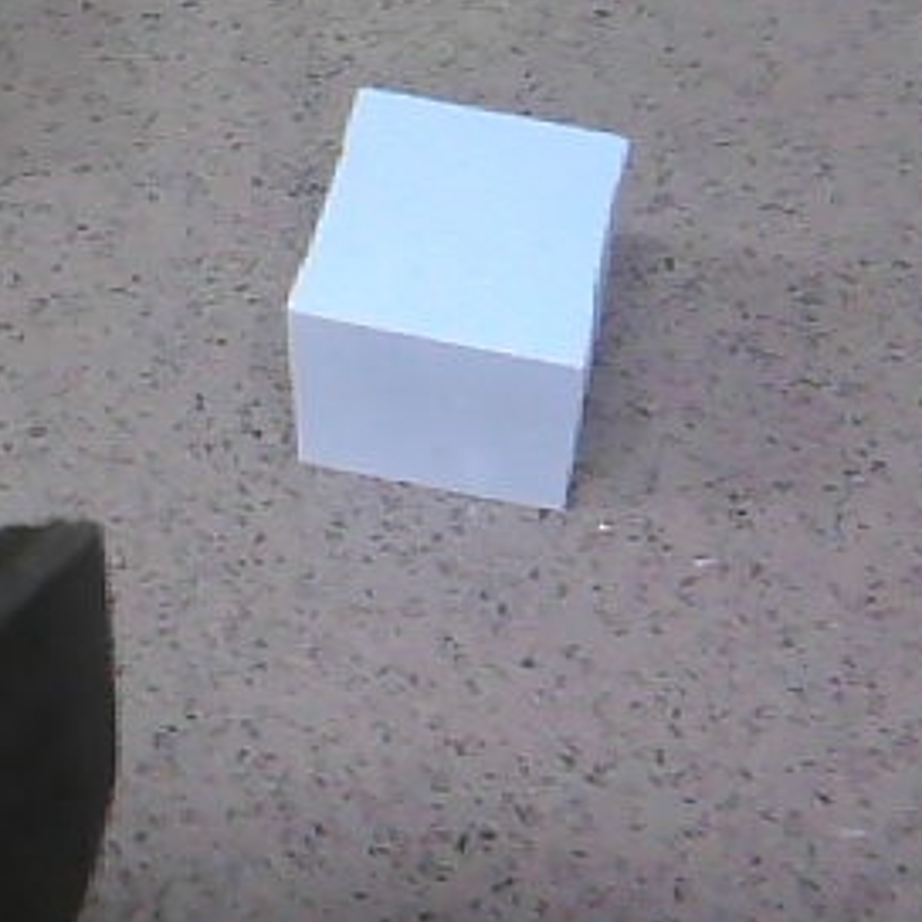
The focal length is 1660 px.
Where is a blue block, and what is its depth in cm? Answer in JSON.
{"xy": [445, 296], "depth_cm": 32.6}
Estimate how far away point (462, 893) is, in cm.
31.8
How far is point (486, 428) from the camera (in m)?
0.345
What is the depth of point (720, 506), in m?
0.373
